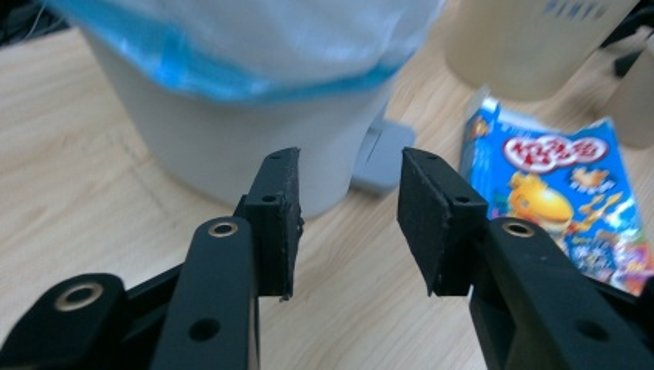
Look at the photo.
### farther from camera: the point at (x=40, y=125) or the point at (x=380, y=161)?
the point at (x=40, y=125)

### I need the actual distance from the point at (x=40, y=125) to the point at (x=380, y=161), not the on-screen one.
~29.9 centimeters

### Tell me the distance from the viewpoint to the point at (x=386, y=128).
~27.2 centimeters

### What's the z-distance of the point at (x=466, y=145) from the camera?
~29.4 centimeters

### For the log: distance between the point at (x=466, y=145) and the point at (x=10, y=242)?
~35.3 centimeters

